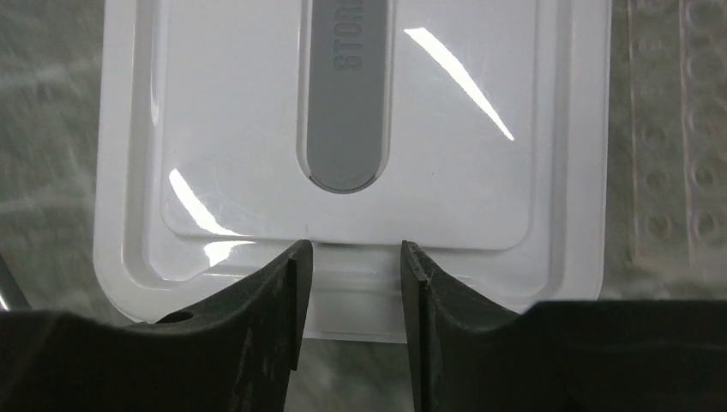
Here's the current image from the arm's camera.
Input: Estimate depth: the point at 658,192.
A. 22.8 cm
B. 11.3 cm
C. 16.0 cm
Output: C.
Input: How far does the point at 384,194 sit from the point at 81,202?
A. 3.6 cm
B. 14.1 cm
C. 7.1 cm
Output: B.
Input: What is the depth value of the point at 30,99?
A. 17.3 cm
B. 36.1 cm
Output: A.
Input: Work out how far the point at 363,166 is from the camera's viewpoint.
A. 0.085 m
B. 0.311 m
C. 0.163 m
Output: C.
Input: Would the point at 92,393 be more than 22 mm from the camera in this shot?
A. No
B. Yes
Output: B.
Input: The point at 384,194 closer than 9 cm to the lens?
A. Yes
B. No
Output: B.
